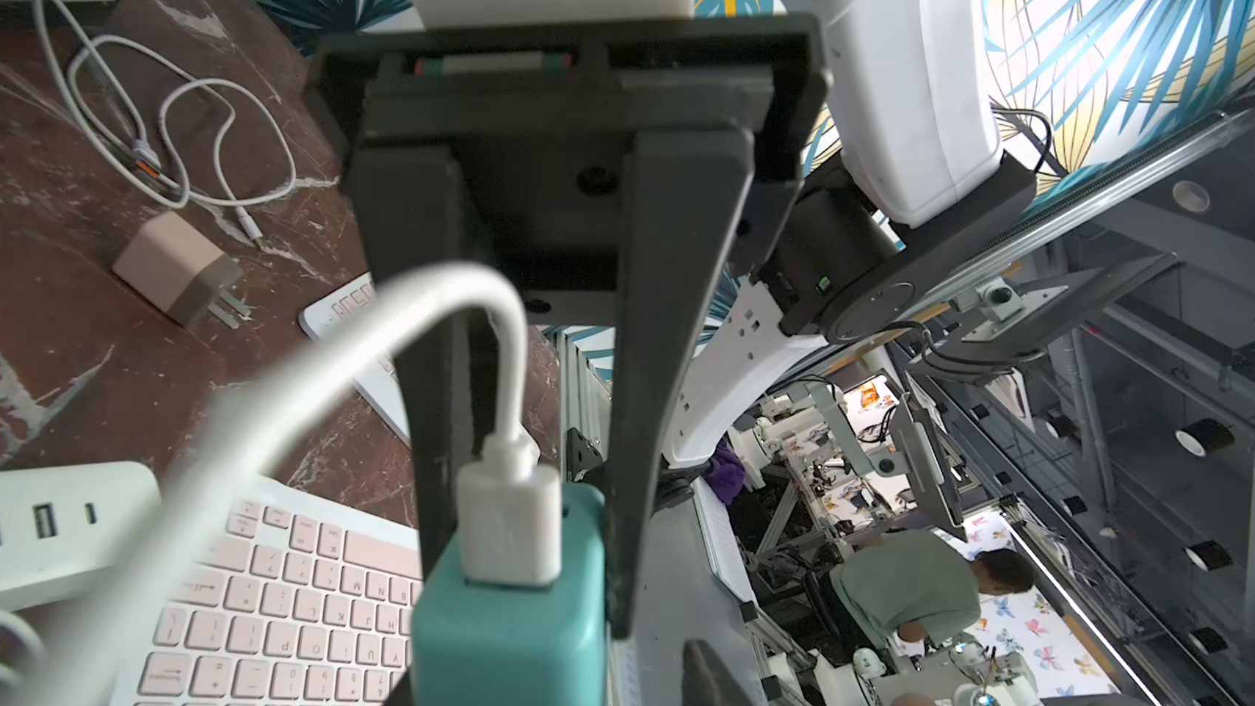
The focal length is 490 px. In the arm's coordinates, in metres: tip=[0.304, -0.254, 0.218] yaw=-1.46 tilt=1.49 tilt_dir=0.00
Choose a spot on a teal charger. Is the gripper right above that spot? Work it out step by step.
Teal charger: pixel (510, 675)
Going straight down, the gripper lands: below the picture
Offset right in the picture ≈ -0.029 m
Offset up in the picture ≈ -0.018 m (as if seen from straight overhead; perspective puts the point's pixel above the landing spot)
Picture right, in the arm's axes = (cos(yaw), sin(yaw)) = (cos(-1.46), sin(-1.46)) = (0.111, -0.994)
Picture up, in the arm's axes = (-sin(yaw), cos(yaw)) = (0.994, 0.111)
Move = offset right · picture right + offset up · picture up = -0.029 · (0.111, -0.994) + (-0.018) · (0.994, 0.111) = (-0.021, 0.027) m
Goal = tip + move = (0.304, -0.254) + (-0.021, 0.027) = (0.283, -0.227) m
Distance to move = √((-0.021)² + 0.027²) = 0.034 m
Lined up (within 0.02 m)? 0.034 ≥ 0.02, so no
